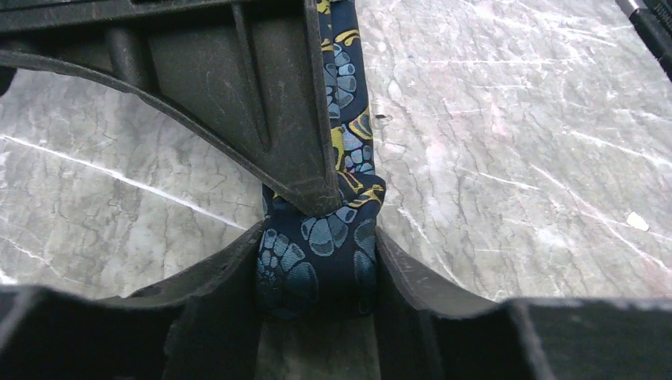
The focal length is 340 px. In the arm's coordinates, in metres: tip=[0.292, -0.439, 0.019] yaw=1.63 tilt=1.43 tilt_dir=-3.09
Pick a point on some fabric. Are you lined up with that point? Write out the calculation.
Fabric: at (315, 260)
Spot straight below the gripper: (321, 232)
Offset right in the picture ≈ -0.001 m
Offset up in the picture ≈ -0.022 m
Picture right, in the arm's axes = (cos(yaw), sin(yaw)) = (cos(1.63), sin(1.63)) = (-0.059, 0.998)
Picture up, in the arm's axes = (-sin(yaw), cos(yaw)) = (-0.998, -0.059)
Move = offset right · picture right + offset up · picture up = -0.001 · (-0.059, 0.998) + (-0.022) · (-0.998, -0.059) = (0.022, 0.000) m
Goal = tip + move = (0.292, -0.439) + (0.022, 0.000) = (0.314, -0.439) m
Length of the move = √(0.022² + 0.000²) = 0.022 m
Lined up (within 0.02 m)? 0.022 ≥ 0.02, so no
